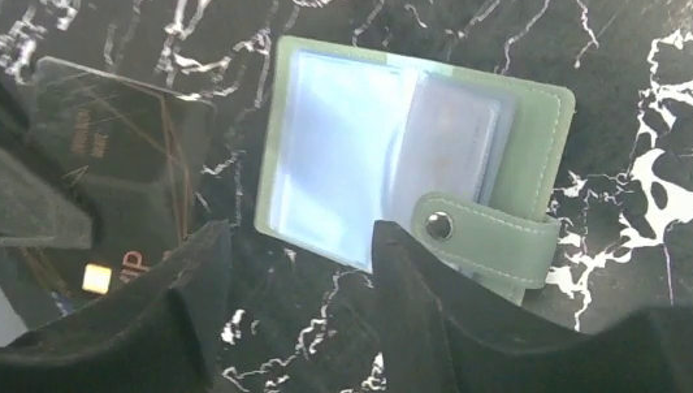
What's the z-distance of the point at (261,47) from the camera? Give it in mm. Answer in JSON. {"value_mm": 290}
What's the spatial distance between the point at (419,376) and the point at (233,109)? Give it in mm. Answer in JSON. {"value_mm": 248}
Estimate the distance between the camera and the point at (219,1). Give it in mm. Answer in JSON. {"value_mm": 299}
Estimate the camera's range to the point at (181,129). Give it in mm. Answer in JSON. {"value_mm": 171}
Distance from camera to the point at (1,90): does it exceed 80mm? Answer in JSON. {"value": true}
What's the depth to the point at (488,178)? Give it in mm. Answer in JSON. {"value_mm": 193}
